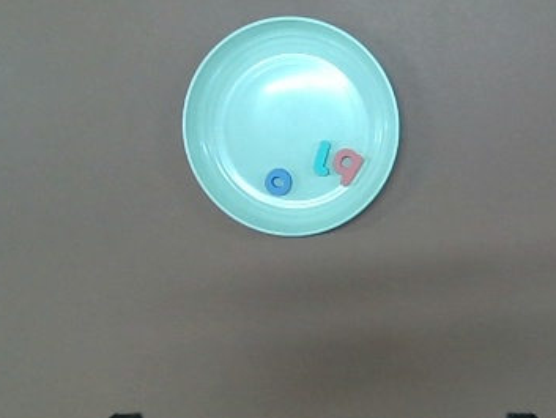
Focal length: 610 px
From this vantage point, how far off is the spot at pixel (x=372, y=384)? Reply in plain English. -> I'd estimate 0.599 m.
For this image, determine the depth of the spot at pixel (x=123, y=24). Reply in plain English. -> That's 0.594 m.
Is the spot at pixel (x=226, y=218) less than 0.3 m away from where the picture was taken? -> no
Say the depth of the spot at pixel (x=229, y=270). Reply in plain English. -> It's roughly 0.609 m from the lens.
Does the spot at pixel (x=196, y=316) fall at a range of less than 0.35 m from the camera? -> no
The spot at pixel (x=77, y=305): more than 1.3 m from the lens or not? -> no
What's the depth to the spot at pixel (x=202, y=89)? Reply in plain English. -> Somewhere near 0.574 m.
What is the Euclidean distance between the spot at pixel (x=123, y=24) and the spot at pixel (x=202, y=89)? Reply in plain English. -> Straight line: 0.100 m.
